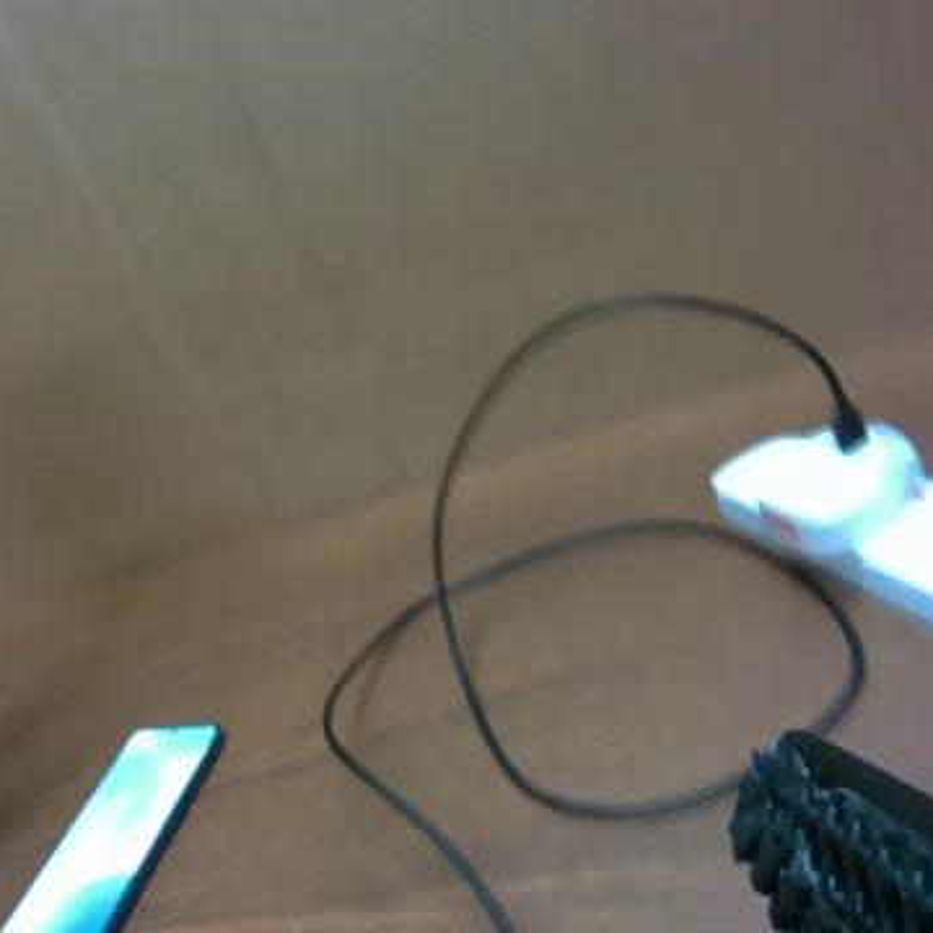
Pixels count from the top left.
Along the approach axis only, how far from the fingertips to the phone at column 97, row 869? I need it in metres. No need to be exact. 0.24 m
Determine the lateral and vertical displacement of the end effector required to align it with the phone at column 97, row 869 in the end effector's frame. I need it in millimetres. Left by 141 mm, then down by 312 mm
